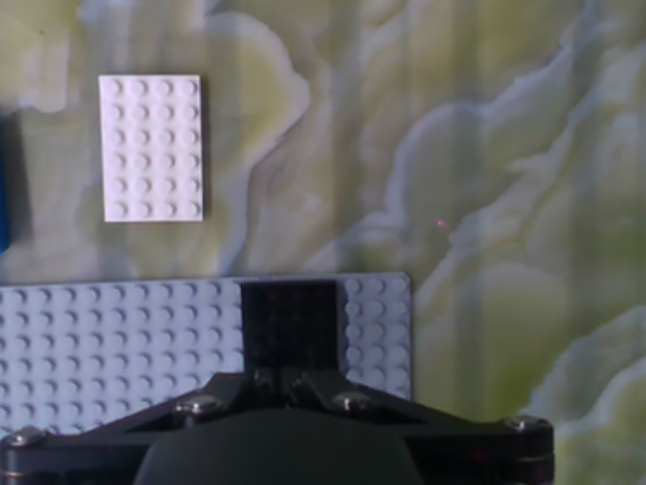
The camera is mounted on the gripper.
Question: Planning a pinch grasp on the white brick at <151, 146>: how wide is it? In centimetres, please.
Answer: 3.3 centimeters.

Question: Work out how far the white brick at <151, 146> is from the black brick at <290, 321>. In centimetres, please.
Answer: 7.3 centimeters.

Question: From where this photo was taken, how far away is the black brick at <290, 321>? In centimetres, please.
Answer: 25.8 centimeters.

